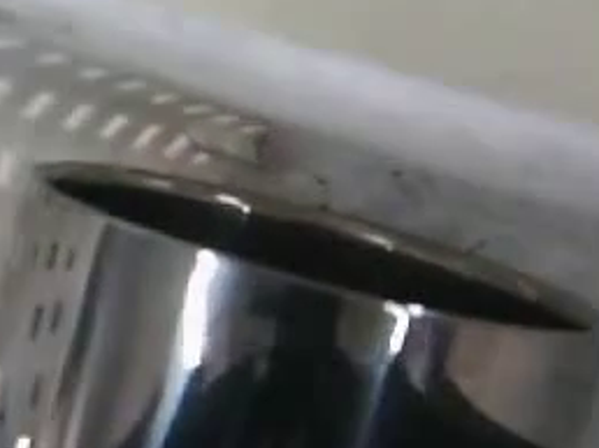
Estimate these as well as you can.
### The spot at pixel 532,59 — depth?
15.0 centimeters

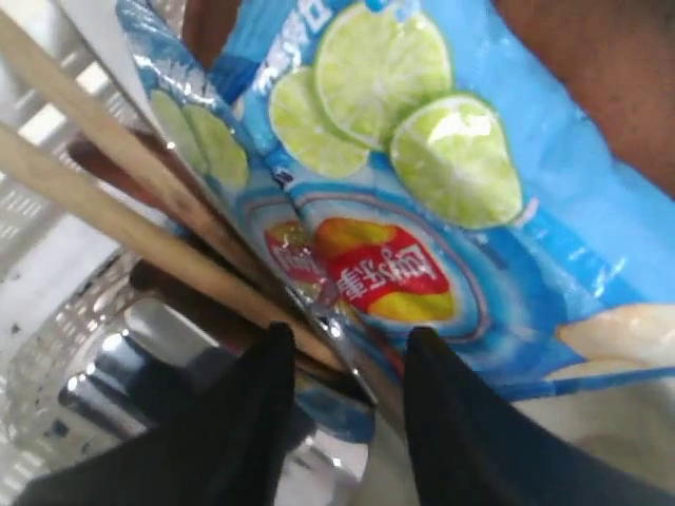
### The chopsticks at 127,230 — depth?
9.3 centimeters

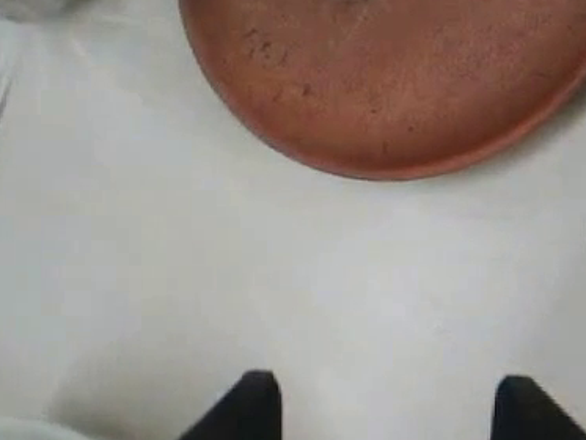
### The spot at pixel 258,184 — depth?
27.0 centimeters

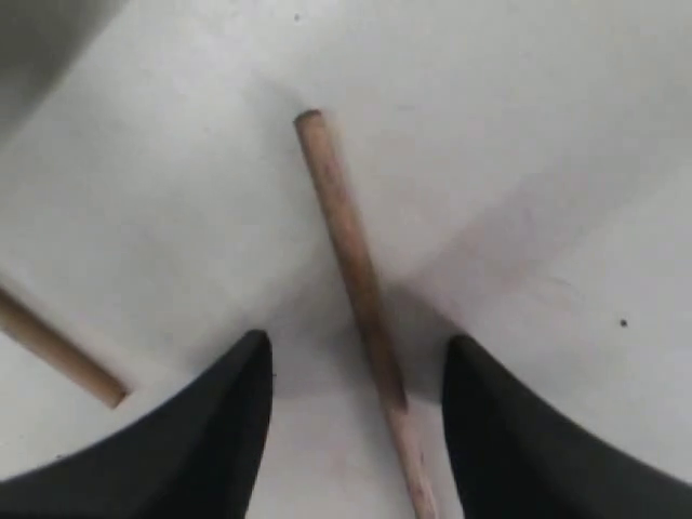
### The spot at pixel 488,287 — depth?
11.0 centimeters

